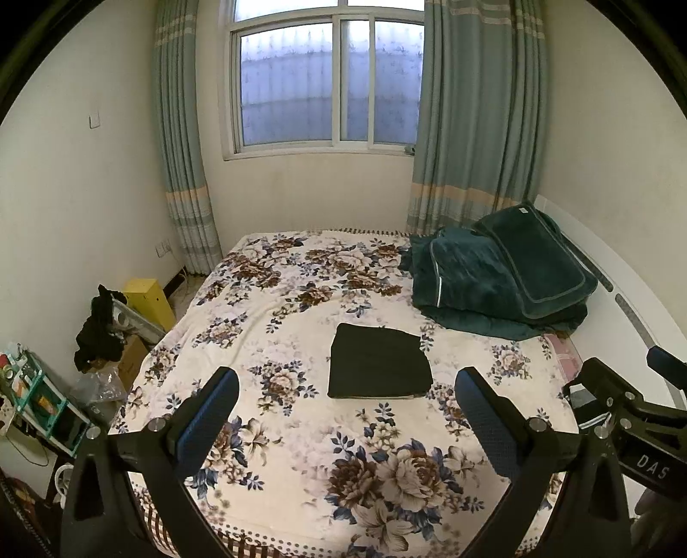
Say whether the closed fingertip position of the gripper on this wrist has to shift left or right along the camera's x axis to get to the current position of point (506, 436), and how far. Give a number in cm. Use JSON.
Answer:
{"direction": "right", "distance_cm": 5.3}

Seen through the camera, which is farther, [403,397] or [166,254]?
[166,254]

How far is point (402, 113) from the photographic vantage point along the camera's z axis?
144.9 centimetres

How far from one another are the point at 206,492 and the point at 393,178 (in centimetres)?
180.3

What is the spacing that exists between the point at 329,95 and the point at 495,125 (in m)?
1.111

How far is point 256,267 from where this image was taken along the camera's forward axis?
4.206ft

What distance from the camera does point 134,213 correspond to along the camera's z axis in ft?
4.526

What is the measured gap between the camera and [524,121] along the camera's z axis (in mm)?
1071

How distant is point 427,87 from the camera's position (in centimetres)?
114.4

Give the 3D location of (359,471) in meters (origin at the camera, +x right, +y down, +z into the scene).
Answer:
(0.035, 0.464, 0.562)

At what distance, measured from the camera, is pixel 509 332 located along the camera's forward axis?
900 millimetres

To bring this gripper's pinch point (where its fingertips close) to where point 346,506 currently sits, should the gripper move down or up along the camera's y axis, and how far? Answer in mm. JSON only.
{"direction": "down", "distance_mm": 489}

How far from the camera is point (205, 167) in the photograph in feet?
5.335

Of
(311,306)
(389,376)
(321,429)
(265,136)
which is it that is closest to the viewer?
(321,429)

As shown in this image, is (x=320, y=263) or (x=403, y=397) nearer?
(x=403, y=397)

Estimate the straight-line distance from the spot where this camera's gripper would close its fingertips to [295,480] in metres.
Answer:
0.615

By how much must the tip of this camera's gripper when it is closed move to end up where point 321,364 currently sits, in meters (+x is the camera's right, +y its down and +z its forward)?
(-0.079, 0.209, 0.713)

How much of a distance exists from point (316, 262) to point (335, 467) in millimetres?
959

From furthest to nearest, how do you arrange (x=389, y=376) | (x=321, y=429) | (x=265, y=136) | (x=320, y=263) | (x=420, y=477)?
1. (x=265, y=136)
2. (x=320, y=263)
3. (x=389, y=376)
4. (x=321, y=429)
5. (x=420, y=477)

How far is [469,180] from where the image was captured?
1.431 metres

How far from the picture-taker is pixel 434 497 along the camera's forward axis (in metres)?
0.488

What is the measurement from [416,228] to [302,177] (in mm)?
824

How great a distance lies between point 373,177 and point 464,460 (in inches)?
62.28

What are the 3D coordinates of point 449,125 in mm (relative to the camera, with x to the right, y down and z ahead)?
(614, -979, 1242)

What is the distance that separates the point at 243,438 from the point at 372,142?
1740mm

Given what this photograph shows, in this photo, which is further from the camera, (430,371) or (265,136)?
(265,136)

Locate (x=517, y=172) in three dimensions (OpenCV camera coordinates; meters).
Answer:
(1.087, -0.752, 1.286)
